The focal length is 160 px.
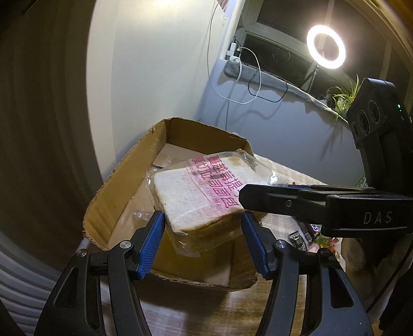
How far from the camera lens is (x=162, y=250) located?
0.162 metres

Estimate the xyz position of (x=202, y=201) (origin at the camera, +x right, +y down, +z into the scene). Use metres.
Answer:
(-0.003, 0.026, 0.120)

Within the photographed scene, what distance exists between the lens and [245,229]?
0.097 meters

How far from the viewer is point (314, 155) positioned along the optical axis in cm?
73.8

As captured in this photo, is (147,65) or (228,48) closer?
(147,65)

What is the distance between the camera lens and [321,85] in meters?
1.040

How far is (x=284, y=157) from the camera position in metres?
0.800

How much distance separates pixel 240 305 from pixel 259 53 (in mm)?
1589

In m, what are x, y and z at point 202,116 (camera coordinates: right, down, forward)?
(-0.019, -0.262, 0.786)

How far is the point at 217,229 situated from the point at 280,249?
0.051 m

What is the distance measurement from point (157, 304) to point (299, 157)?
2.919ft

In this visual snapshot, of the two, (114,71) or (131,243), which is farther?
(114,71)

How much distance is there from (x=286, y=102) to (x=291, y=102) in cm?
2.8

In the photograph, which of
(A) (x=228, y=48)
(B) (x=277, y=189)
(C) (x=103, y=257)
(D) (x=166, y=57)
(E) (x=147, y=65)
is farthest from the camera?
(A) (x=228, y=48)

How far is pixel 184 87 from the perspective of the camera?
379mm

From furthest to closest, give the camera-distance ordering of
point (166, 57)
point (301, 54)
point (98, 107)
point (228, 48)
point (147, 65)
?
point (301, 54)
point (228, 48)
point (166, 57)
point (147, 65)
point (98, 107)

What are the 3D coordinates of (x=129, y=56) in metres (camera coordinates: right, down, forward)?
(-0.090, -0.133, 0.138)

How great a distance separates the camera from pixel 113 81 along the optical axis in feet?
0.444

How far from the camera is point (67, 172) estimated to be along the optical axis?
0.178m

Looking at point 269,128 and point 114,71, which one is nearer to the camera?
point 114,71

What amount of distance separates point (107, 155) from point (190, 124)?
17.3 centimetres

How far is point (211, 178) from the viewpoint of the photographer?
0.463 ft

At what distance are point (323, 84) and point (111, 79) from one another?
1.639 metres
